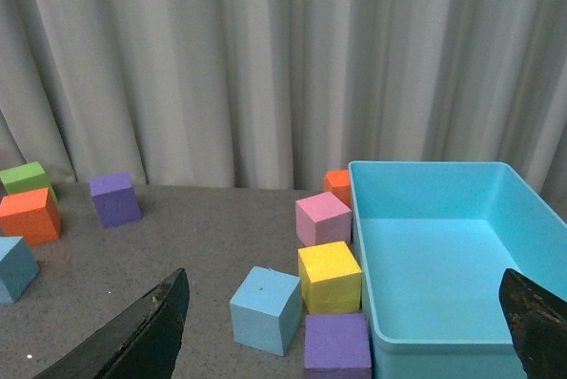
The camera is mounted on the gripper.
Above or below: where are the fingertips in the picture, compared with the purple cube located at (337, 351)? above
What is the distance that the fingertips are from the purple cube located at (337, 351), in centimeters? roughly 26.0cm
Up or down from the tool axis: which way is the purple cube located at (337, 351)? down
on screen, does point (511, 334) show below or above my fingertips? below
